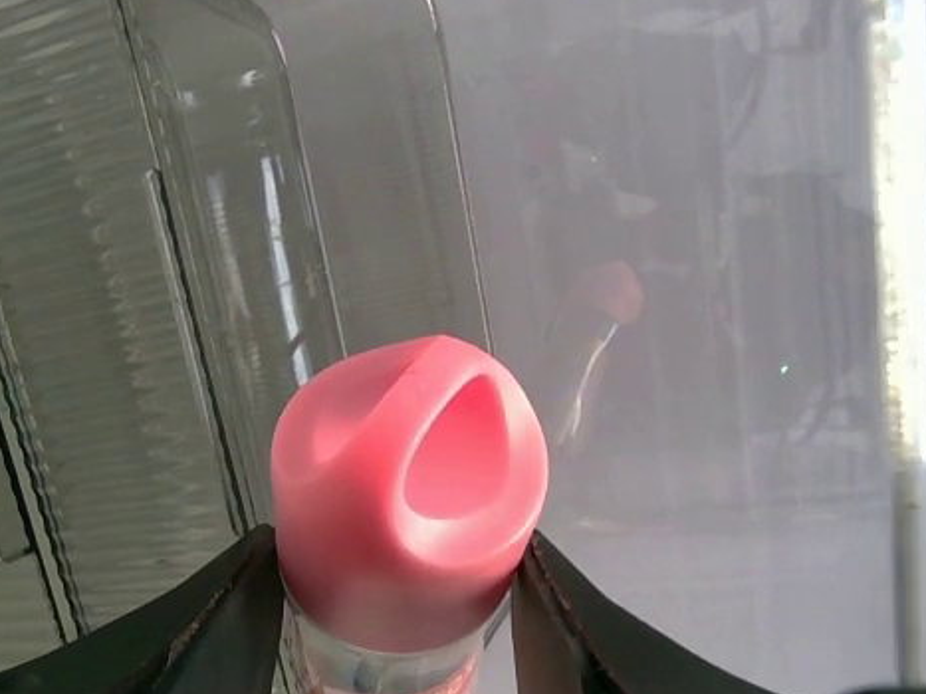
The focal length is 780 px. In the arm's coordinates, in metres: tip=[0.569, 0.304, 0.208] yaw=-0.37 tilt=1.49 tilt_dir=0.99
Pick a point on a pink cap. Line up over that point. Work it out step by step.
Pink cap: pixel (411, 466)
Where the gripper would land: (60, 584)
Offset right in the image ≈ -0.035 m (measured parallel to the ground, though from here the point appears right of the landing spot)
Offset up in the image ≈ -0.002 m
Image right, in the arm's axes = (cos(yaw), sin(yaw)) = (cos(-0.37), sin(-0.37)) = (0.932, -0.362)
Image up, in the arm's axes = (-sin(yaw), cos(yaw)) = (0.362, 0.932)
Move = offset right × image right + offset up × image up = -0.035 × (0.932, -0.362) + (-0.002) × (0.362, 0.932) = (-0.033, 0.011) m
Target = tip + move = (0.569, 0.304) + (-0.033, 0.011) = (0.536, 0.315) m
Distance to move = √((-0.033)² + 0.011²) = 0.035 m
Lined up already (within 0.02 m)? 0.035 ≥ 0.02, so no
